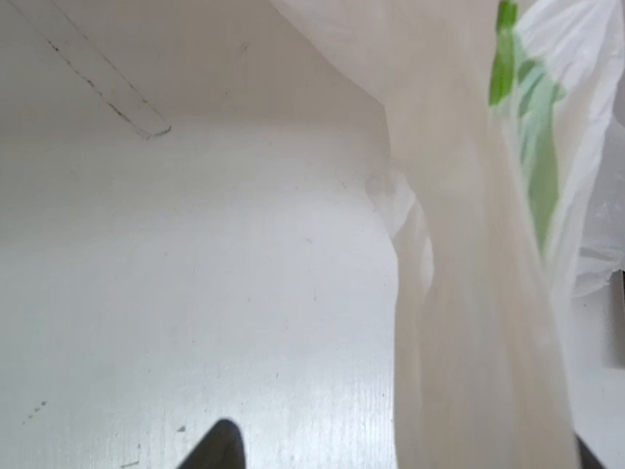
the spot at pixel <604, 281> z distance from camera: 29.8 cm
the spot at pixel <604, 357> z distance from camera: 30.0 cm
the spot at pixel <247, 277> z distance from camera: 23.7 cm
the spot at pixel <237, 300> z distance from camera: 23.6 cm
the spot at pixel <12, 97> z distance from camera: 21.0 cm
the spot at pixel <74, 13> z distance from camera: 21.4 cm
